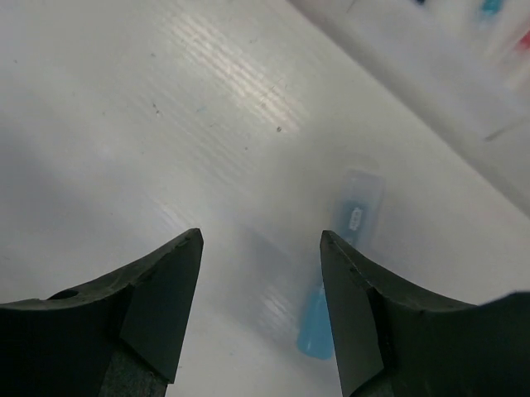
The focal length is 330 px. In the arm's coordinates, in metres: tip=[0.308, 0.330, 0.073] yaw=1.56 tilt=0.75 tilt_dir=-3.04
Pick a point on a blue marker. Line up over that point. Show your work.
Blue marker: pixel (356, 211)
Where the gripper would land: (272, 216)
Error right in the picture ≈ 0.050 m
Error up in the picture ≈ 0.006 m
Picture right, in the arm's axes = (cos(yaw), sin(yaw)) = (cos(1.56), sin(1.56)) = (0.011, 1.000)
Picture up, in the arm's axes = (-sin(yaw), cos(yaw)) = (-1.000, 0.011)
Move = error right × picture right + error up × picture up = 0.050 × (0.011, 1.000) + 0.006 × (-1.000, 0.011) = (-0.005, 0.050) m
Goal = tip + move = (0.308, 0.330) + (-0.005, 0.050) = (0.303, 0.380) m
Distance to move = √((-0.005)² + 0.050²) = 0.050 m
Lined up before moving (within 0.02 m)? 0.050 ≥ 0.02, so no
